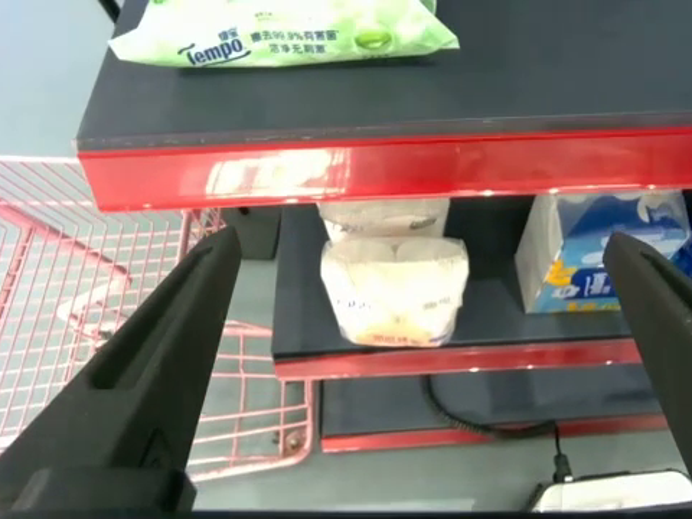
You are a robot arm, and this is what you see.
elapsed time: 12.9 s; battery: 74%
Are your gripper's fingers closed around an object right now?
No, they're open and empty.
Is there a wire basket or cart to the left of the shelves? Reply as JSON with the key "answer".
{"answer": "yes"}
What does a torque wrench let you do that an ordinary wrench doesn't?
It lets you tighten a fastener to a specific, measured torque.
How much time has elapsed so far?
The elapsed time is 12.9 seconds.
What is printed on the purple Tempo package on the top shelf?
The Tempo package is green, not purple.
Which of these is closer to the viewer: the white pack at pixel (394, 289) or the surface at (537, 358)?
The white pack at pixel (394, 289).
